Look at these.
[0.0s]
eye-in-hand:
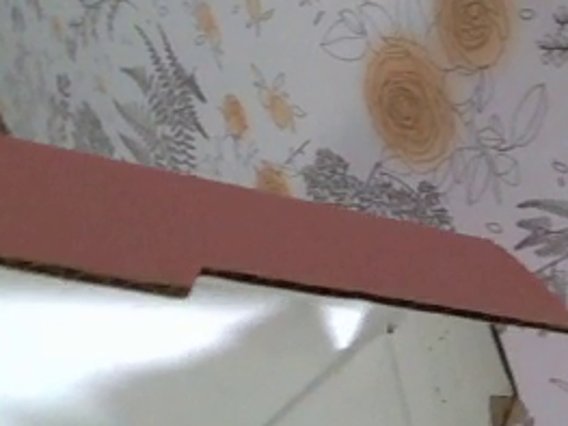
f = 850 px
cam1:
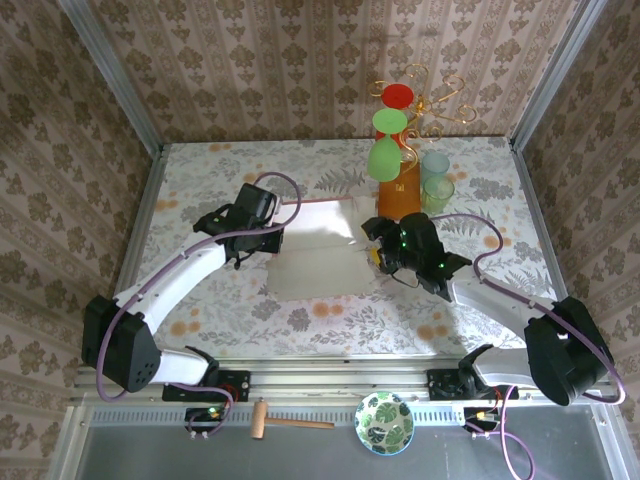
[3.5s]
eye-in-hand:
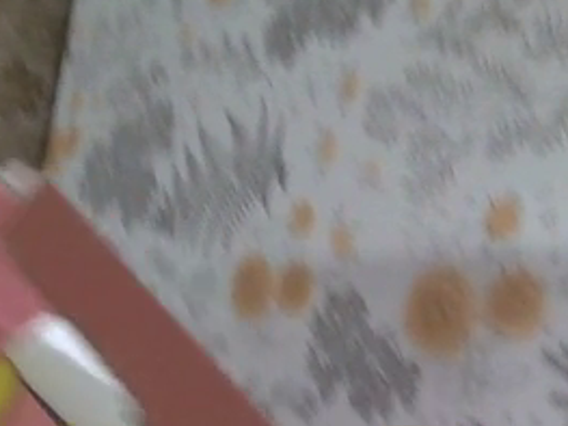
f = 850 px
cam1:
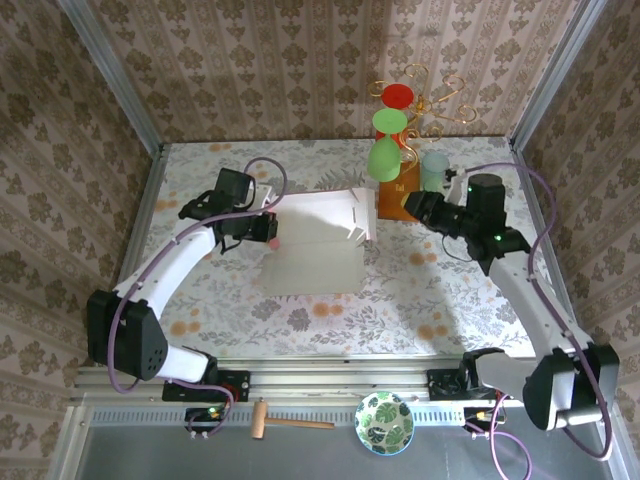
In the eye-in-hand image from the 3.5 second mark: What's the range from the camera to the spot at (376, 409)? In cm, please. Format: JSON {"estimate_cm": 41.5}
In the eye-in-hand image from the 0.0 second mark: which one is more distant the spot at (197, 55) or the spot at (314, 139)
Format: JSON {"estimate": "spot at (197, 55)"}
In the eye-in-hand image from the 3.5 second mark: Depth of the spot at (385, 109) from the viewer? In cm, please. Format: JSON {"estimate_cm": 44.9}
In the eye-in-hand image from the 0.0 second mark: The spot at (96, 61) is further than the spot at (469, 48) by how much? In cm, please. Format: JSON {"estimate_cm": 25.6}
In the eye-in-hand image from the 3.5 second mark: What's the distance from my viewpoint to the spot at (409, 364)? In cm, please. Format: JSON {"estimate_cm": 40.4}
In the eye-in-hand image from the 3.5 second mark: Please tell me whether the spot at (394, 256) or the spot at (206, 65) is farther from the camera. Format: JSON {"estimate": "spot at (206, 65)"}
